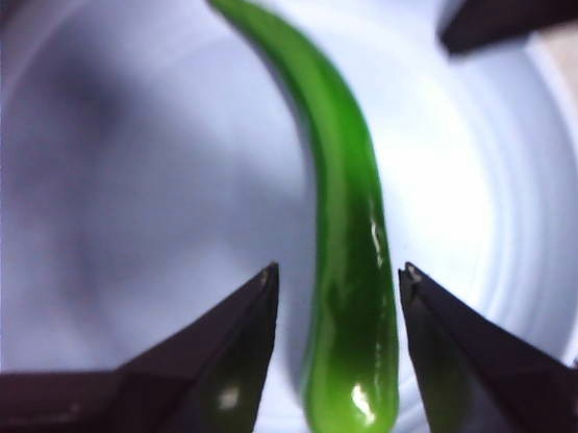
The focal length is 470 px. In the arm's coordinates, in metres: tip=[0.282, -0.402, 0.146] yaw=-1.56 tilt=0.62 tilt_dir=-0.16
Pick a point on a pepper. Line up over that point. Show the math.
Pepper: pixel (350, 371)
Spot straight below the gripper: (320, 288)
Error right in the picture ≈ 0.013 m
Error up in the picture ≈ -0.033 m
Picture right, in the arm's axes = (cos(yaw), sin(yaw)) = (cos(-1.56), sin(-1.56)) = (0.011, -1.000)
Picture up, in the arm's axes = (-sin(yaw), cos(yaw)) = (1.000, 0.011)
Move = error right × picture right + error up × picture up = 0.013 × (0.011, -1.000) + (-0.033) × (1.000, 0.011) = (-0.033, -0.013) m
New position = tip + move = (0.282, -0.402) + (-0.033, -0.013) = (0.249, -0.415) m
Length of the move = √((-0.033)² + (-0.013)²) = 0.035 m
Already lined up (within 0.02 m)? 0.035 ≥ 0.02, so no
